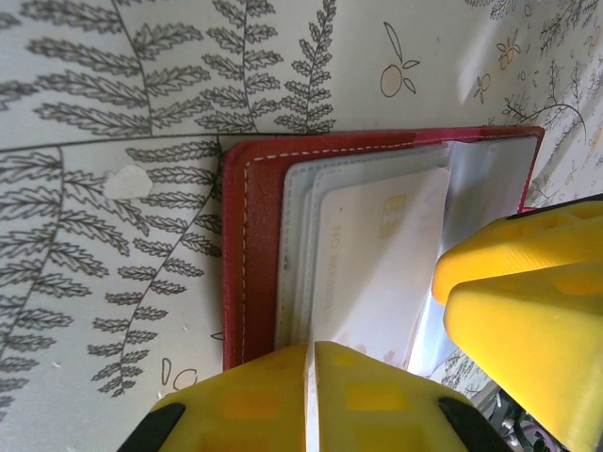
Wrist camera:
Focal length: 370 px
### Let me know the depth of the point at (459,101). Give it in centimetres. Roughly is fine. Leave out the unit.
12

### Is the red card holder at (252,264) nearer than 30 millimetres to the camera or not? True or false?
false

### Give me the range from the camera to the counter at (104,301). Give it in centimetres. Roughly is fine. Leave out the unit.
6

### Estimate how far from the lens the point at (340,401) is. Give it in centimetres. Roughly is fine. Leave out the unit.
6

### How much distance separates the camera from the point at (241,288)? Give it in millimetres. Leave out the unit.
77

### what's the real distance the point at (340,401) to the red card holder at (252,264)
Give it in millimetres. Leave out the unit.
31

